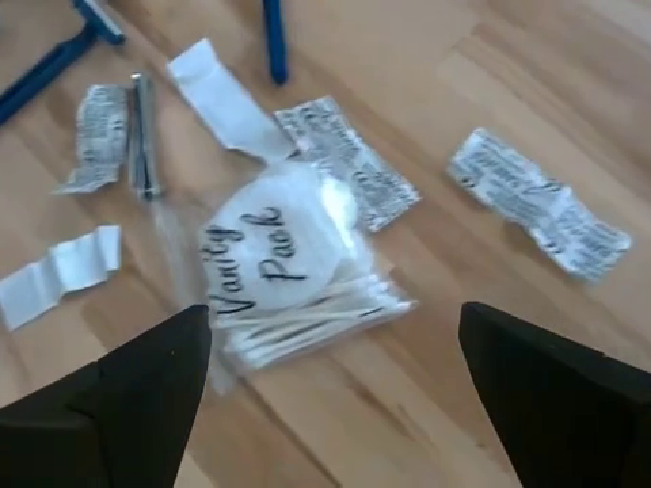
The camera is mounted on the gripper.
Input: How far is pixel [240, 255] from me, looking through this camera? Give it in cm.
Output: 19.5 cm.
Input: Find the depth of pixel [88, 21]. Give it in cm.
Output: 24.8 cm.
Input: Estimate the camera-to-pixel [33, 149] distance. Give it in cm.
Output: 24.8 cm.
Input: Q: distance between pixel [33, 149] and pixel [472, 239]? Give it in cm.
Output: 24.9 cm.
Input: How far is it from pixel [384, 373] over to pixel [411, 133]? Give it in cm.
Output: 11.8 cm.
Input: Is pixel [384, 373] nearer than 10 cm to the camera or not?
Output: No.
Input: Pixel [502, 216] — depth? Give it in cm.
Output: 21.0 cm.
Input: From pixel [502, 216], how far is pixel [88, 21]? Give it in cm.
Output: 25.3 cm.
